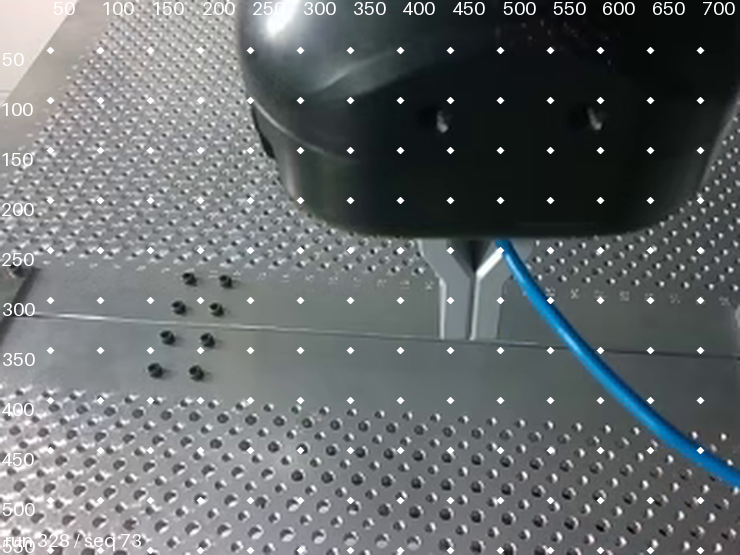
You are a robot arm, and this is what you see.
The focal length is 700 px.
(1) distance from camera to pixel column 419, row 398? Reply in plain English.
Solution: It's roughly 50.5 cm from the lens.
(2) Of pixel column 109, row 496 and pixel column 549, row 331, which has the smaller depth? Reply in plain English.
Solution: That would be pixel column 109, row 496.
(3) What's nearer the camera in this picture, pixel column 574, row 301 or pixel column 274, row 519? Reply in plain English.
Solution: The nearer one is pixel column 274, row 519.
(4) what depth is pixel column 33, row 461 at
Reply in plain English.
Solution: 48.7 cm, roughly.
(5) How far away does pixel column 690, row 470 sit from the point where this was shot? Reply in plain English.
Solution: Looks like 46.0 cm.
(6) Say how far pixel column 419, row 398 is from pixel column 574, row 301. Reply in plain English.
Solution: It comes to 15.6 cm.
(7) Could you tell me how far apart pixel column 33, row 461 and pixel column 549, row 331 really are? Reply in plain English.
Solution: 37.9 cm
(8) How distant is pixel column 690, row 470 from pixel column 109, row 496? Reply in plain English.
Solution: Looks like 38.5 cm.
